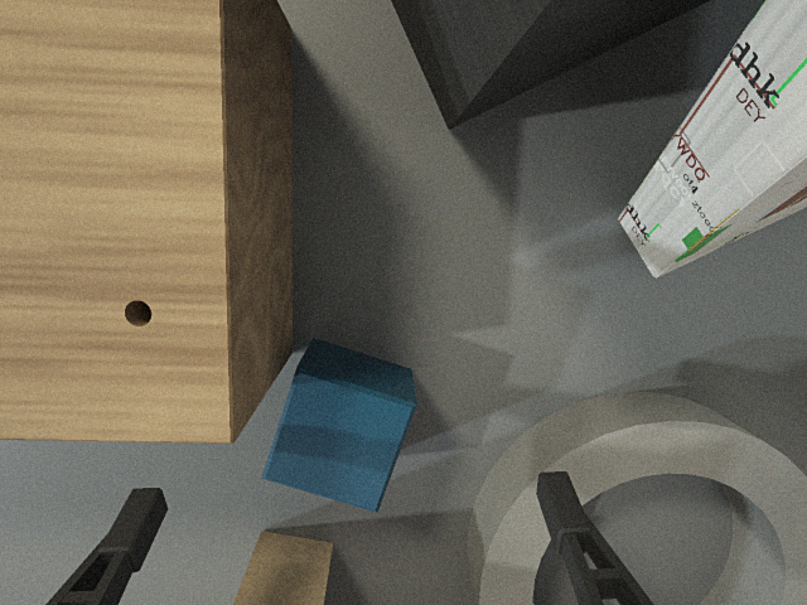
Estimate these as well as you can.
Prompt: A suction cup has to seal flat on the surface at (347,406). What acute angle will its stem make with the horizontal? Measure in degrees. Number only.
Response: 90

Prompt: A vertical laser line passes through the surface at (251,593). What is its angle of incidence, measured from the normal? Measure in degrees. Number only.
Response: 90

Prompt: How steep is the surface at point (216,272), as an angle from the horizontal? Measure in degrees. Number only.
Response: 0

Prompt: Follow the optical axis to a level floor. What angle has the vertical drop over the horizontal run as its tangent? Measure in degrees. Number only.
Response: 80

